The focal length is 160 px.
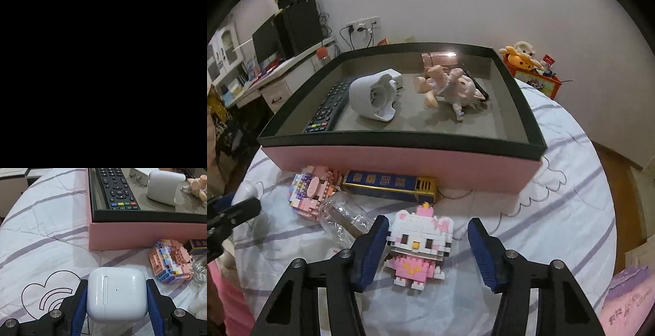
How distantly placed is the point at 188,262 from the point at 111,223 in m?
0.100

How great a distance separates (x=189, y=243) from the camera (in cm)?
18.3

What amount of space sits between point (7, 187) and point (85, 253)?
0.916 meters

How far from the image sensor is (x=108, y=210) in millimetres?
133

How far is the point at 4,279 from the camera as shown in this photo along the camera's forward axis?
14.2cm

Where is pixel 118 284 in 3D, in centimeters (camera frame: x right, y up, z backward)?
(1.0, -2.3, -10.7)

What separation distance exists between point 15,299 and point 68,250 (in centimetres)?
7.9

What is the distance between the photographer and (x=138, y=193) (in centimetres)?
23.9

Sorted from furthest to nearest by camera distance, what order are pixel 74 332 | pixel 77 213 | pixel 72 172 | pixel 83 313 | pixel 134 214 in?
pixel 72 172 > pixel 77 213 > pixel 134 214 > pixel 83 313 > pixel 74 332

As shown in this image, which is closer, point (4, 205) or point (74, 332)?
point (74, 332)

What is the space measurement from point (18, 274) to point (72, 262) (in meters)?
0.061

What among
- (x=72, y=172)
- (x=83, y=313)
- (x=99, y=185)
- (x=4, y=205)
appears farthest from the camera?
(x=4, y=205)

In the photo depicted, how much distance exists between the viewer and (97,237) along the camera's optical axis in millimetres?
157

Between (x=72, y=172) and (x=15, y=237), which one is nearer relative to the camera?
(x=15, y=237)

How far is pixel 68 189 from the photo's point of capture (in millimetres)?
229

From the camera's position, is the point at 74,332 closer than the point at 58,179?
Yes

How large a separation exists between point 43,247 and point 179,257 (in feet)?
0.499

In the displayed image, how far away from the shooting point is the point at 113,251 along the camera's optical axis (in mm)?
178

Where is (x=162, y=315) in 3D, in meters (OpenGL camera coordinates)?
(0.030, -0.033, -0.073)

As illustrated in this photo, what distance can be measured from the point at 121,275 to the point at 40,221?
132 millimetres

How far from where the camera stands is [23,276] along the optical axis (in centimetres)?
14.6

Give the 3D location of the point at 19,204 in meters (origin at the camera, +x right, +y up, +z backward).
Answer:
(-0.129, 0.069, -0.205)

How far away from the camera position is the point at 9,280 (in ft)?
0.464
